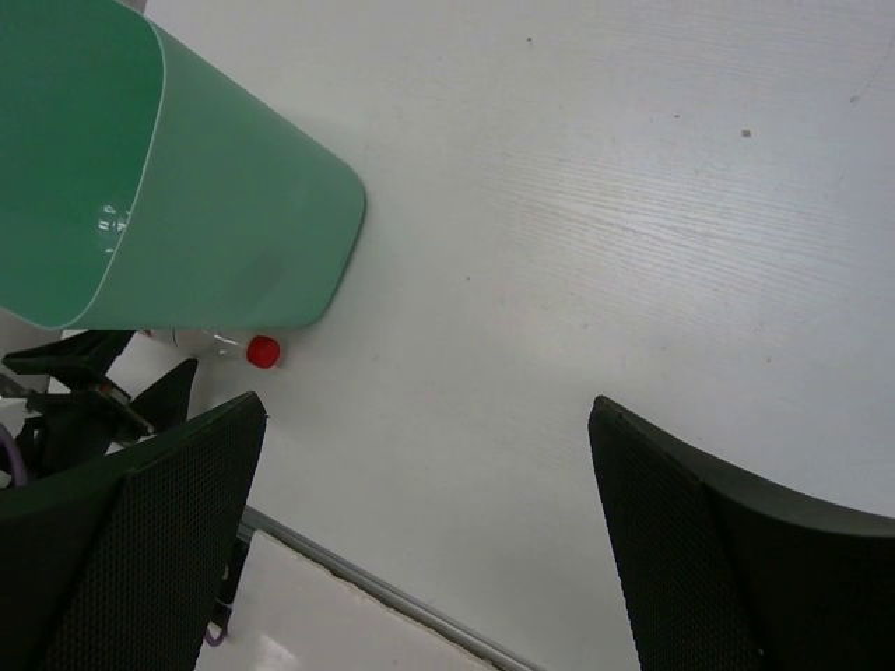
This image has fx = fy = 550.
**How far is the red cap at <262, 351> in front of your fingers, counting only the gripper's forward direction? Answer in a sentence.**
Projected onto the approach axis, the distance from the fingertips to the red cap at <262, 351> comes to 256 mm.

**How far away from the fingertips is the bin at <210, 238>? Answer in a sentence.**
From the fingertips, the distance to the bin at <210, 238> comes to 282 mm.

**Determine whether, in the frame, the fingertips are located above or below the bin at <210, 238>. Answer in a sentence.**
The fingertips appear below the bin at <210, 238> in the frame.

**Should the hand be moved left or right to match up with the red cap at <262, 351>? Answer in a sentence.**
Relative to my fingers, the red cap at <262, 351> is on my left.

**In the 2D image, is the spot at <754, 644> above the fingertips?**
No.

